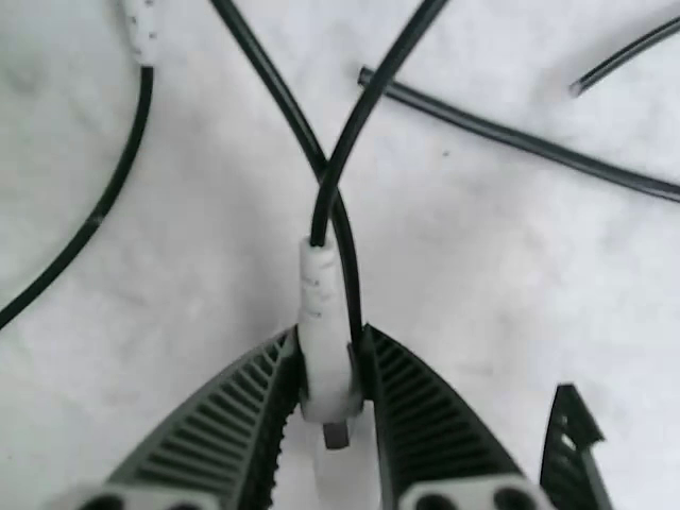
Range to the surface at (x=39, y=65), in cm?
Depth: 12.5cm.
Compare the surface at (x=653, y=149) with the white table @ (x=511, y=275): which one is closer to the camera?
The surface at (x=653, y=149), it seems.
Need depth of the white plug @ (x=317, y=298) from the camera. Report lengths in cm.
Roughly 10.7cm.
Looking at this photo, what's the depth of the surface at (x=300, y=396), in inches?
Estimated at 4.6in.
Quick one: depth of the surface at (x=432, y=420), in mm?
Depth: 90mm.
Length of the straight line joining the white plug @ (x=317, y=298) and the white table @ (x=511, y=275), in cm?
Close to 7.6cm.
